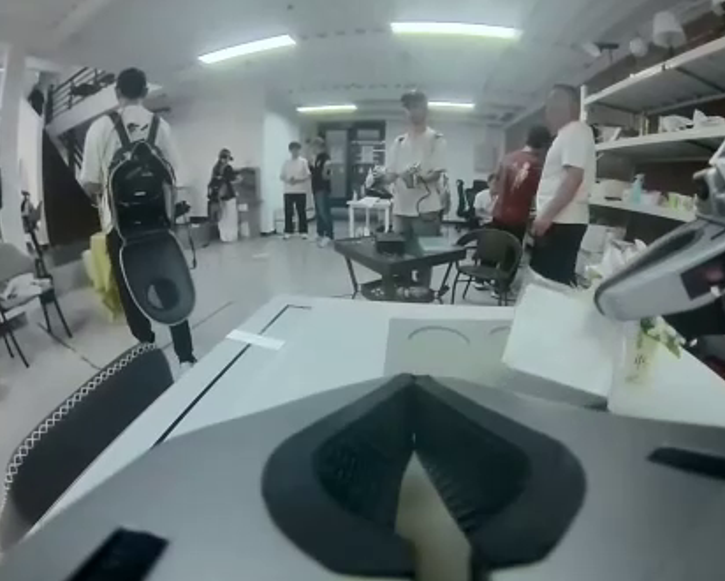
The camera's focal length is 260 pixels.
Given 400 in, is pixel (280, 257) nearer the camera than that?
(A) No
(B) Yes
(B)
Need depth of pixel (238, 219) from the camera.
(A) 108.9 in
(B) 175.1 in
(B)
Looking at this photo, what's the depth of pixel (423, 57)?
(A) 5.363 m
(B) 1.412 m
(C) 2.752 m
(C)
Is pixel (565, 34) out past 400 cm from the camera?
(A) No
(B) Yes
(A)
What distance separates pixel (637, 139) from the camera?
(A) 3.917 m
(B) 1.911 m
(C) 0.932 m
(C)
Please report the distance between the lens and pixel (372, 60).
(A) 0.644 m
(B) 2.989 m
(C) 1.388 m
(B)
